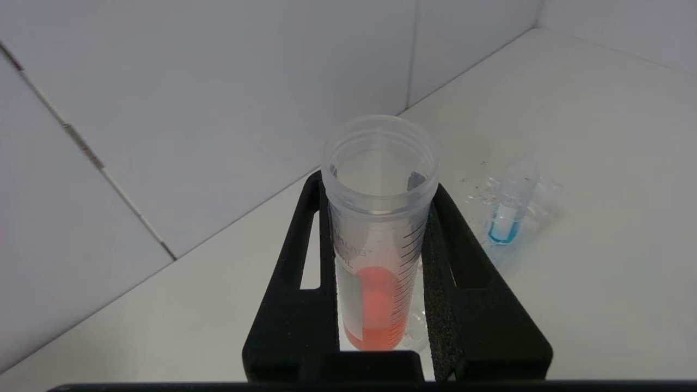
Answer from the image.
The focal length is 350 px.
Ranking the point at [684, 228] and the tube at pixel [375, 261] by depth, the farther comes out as the point at [684, 228].
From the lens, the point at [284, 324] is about 71 millimeters away.
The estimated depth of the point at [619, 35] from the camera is 644 millimeters.
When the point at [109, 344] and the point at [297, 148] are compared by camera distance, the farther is the point at [297, 148].
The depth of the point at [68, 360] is 342 millimeters.
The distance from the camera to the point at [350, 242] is 110 millimeters.
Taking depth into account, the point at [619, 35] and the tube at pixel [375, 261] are 793 millimeters apart.
